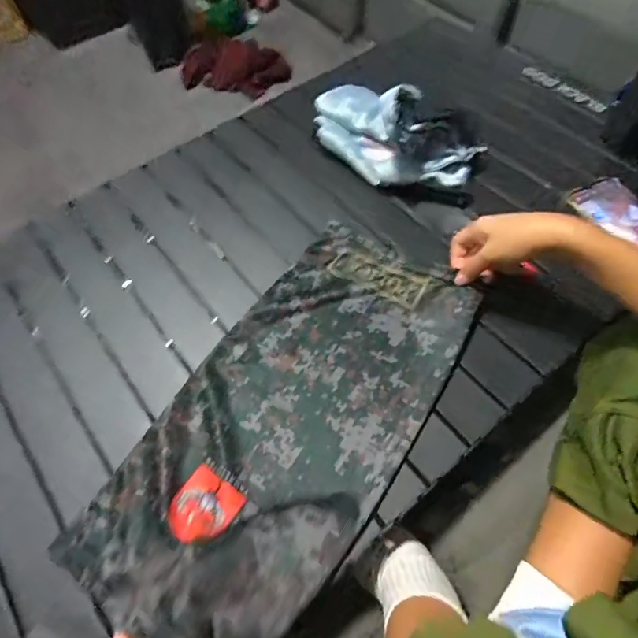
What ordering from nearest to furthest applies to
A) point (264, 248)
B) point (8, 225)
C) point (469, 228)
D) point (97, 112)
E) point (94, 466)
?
point (94, 466) < point (469, 228) < point (264, 248) < point (8, 225) < point (97, 112)

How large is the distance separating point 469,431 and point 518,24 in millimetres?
1086

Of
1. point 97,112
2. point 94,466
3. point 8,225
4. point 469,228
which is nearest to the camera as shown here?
point 94,466

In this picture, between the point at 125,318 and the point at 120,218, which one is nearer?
the point at 125,318

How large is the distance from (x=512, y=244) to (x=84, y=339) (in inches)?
19.20

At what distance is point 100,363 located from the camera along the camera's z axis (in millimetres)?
504

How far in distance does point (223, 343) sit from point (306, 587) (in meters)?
0.255

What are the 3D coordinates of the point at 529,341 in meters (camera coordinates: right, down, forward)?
(0.238, 0.025, 0.493)

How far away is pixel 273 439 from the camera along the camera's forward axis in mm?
444

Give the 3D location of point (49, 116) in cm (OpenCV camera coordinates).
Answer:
(-104.4, -78.5, 169.3)

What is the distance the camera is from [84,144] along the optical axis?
177.0 cm

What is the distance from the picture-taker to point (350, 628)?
44.8 cm

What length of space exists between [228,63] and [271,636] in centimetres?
160.9

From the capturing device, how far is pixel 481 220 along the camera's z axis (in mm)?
478

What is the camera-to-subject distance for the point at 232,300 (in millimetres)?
524

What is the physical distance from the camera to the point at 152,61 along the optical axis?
59.40 inches

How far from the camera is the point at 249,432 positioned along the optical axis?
452 mm

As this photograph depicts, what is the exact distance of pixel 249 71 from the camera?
4.850ft

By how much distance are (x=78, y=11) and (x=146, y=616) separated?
79.10 inches

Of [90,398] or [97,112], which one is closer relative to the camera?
[90,398]

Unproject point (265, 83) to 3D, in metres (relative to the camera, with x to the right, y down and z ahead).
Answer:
(-0.187, -0.816, 1.512)

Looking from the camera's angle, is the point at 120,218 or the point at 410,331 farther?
the point at 120,218

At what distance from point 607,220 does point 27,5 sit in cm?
201.3
